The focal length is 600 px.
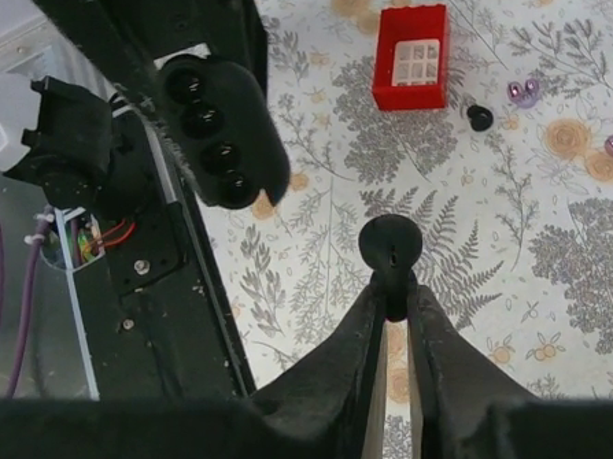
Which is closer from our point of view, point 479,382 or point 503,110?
point 479,382

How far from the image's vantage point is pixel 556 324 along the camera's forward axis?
442mm

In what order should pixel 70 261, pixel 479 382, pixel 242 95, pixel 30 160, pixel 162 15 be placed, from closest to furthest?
pixel 479 382, pixel 242 95, pixel 162 15, pixel 30 160, pixel 70 261

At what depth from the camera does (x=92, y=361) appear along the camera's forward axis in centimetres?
57.6

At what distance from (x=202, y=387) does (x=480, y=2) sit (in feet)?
1.479

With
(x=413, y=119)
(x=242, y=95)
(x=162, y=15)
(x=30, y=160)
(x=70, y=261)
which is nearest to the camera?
(x=242, y=95)

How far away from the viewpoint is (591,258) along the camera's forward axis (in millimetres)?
450

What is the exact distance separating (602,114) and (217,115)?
0.384m

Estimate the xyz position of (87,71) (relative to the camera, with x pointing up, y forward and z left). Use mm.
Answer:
(181, 722, 247)

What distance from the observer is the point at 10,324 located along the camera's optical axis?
24.65 inches

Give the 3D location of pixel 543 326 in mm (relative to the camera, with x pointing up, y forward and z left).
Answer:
(-77, 445, -187)

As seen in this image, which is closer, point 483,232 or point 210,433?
point 210,433

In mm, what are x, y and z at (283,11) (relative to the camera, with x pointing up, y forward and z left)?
(239, 658, 23)

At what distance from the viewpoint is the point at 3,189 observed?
27.43 inches

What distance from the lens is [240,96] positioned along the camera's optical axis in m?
0.236

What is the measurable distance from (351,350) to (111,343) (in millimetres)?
517

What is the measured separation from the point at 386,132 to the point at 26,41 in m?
0.487

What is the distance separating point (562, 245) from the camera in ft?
1.513

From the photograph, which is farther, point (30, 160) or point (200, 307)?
point (200, 307)

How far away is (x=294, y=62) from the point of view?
626mm

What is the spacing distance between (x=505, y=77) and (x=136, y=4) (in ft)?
1.250

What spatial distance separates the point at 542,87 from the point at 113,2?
1.307 ft

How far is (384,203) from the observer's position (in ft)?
1.744
